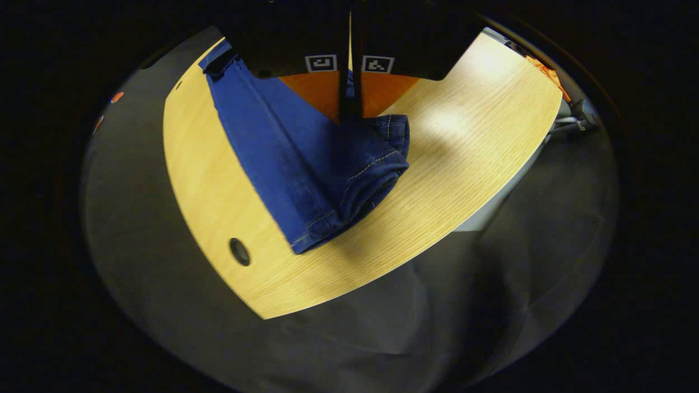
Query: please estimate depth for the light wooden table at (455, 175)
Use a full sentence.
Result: Measured from the camera, the light wooden table at (455, 175) is 13.3 centimetres away.
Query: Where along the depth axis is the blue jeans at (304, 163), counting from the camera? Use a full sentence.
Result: From the lens, the blue jeans at (304, 163) is about 17.9 centimetres away.
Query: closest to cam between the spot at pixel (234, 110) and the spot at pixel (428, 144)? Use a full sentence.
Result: From the camera's viewpoint, the closer of the spot at pixel (234, 110) and the spot at pixel (428, 144) is the spot at pixel (428, 144).
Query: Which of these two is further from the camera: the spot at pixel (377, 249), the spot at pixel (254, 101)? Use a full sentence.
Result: Of the spot at pixel (377, 249) and the spot at pixel (254, 101), the camera is farther from the spot at pixel (254, 101).
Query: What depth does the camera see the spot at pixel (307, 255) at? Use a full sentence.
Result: The estimated depth of the spot at pixel (307, 255) from the camera is 20.1 centimetres.
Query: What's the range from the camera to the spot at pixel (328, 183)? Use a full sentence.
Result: From where the picture was taken, the spot at pixel (328, 183) is about 17.4 centimetres away.
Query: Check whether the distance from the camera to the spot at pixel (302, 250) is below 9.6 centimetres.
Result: nope
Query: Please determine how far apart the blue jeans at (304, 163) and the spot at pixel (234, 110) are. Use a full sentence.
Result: The estimated distance from the spot at pixel (234, 110) to the blue jeans at (304, 163) is 18.5 centimetres.
